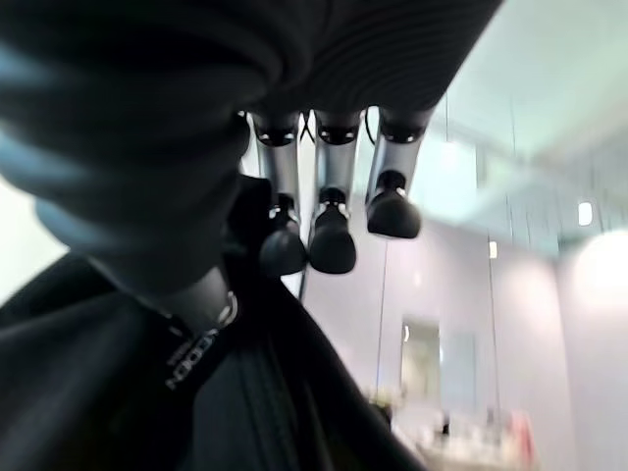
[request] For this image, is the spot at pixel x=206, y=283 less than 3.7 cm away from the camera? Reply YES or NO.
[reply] NO
